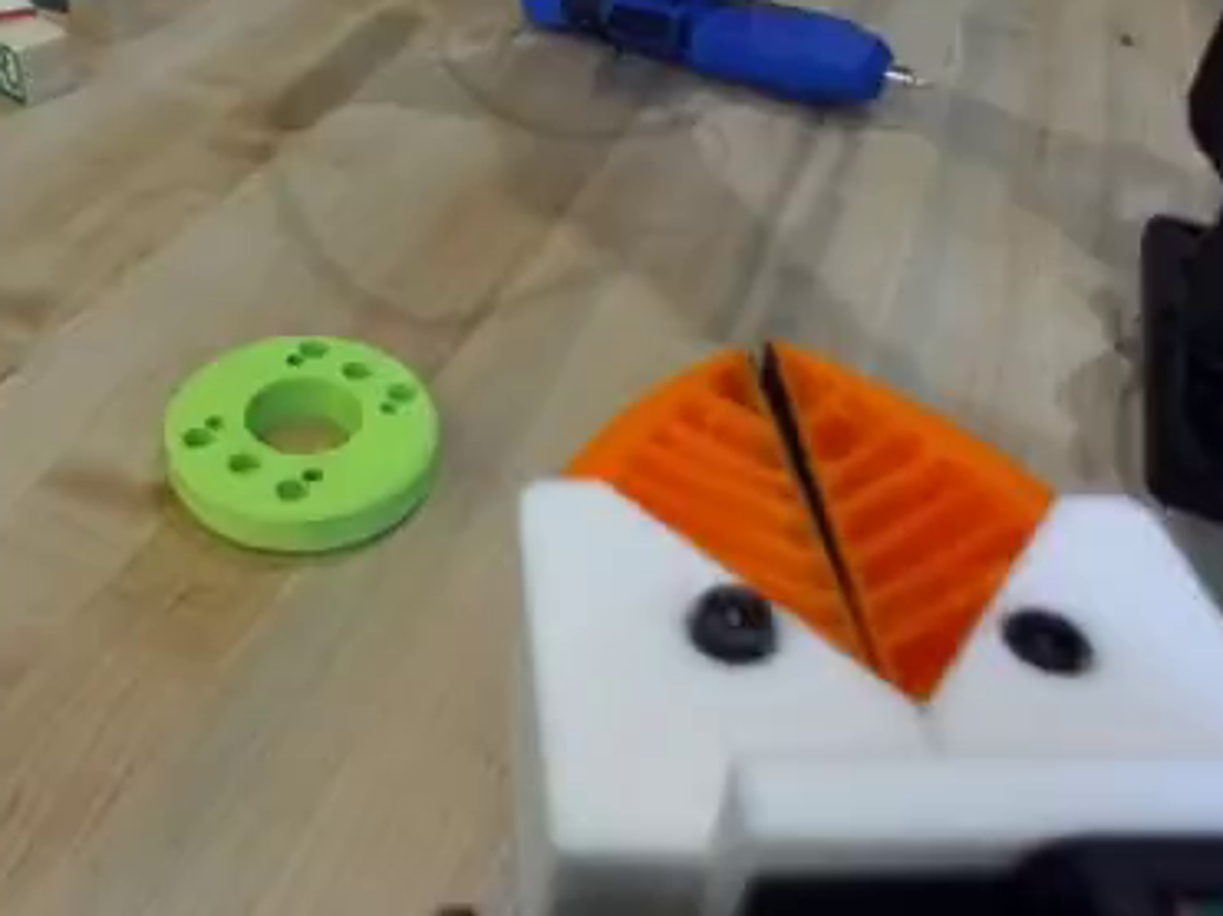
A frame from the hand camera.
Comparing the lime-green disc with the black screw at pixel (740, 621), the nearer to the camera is the black screw.
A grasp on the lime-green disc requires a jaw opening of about 9 centimetres.
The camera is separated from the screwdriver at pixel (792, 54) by 62 centimetres.
